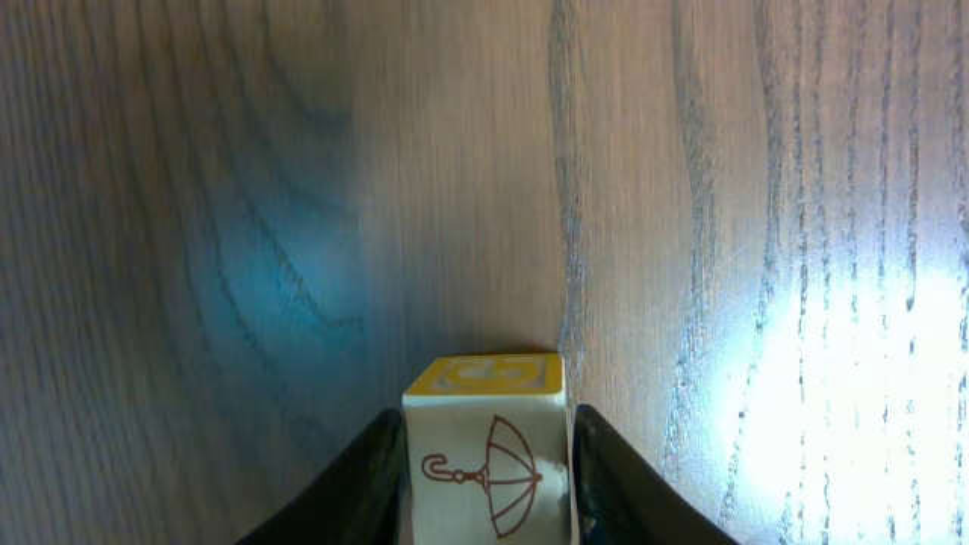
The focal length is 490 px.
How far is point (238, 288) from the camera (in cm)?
12.6
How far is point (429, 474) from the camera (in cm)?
8.6
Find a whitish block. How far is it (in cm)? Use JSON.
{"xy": [486, 415], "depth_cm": 8.5}
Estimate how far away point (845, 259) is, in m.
0.103
